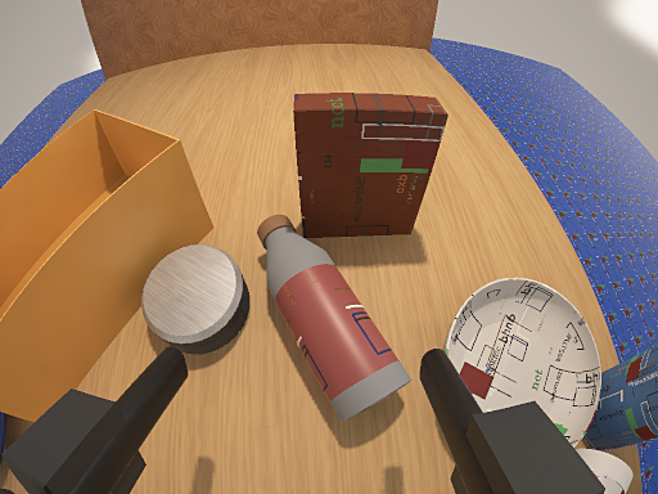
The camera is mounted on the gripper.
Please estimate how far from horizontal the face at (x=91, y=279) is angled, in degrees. 90
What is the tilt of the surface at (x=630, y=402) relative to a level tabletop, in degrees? 90
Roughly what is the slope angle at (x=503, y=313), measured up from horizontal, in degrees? 30
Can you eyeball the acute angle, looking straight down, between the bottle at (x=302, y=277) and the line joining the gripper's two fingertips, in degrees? 61
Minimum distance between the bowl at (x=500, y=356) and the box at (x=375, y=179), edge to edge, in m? 0.09
